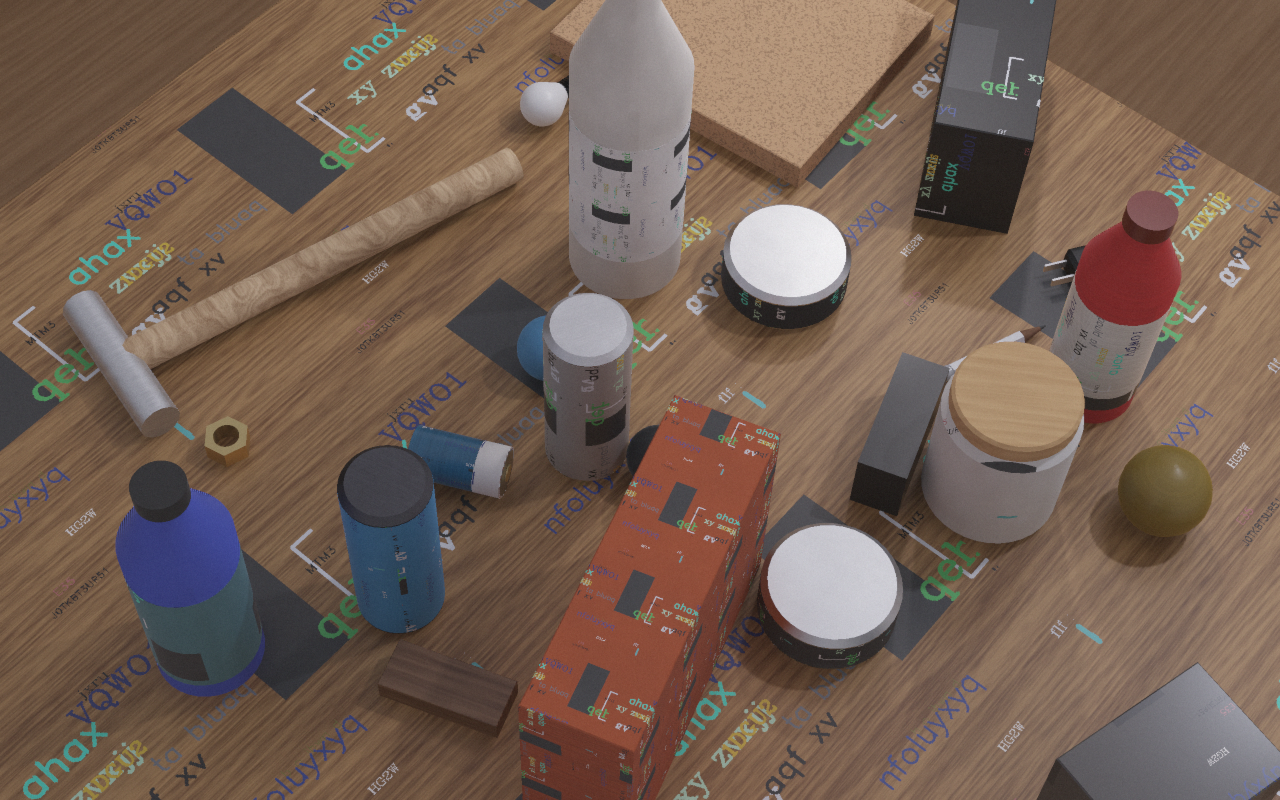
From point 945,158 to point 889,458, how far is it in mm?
231

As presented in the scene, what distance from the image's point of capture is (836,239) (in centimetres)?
134.7

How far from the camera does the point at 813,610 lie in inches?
46.91

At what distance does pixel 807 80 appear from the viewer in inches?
56.83

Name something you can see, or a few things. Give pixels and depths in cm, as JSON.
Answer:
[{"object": "can", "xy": [785, 266], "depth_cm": 133.3}]

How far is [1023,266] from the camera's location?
54.46 inches

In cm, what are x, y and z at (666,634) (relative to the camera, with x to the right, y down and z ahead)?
(1.4, 12.1, 105.1)

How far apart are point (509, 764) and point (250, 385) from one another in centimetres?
31.5

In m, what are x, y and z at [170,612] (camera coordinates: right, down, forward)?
(-0.255, 0.115, 1.101)

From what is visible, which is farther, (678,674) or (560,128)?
(560,128)

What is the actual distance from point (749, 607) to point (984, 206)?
0.342m

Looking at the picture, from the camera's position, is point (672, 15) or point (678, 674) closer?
point (678, 674)

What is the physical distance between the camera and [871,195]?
1.415 meters

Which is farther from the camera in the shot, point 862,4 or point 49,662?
point 862,4

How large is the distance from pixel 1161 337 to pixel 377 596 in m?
0.553

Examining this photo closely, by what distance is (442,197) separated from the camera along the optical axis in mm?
1372

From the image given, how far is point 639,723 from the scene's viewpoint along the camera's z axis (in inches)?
40.26

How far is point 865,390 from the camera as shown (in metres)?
1.322
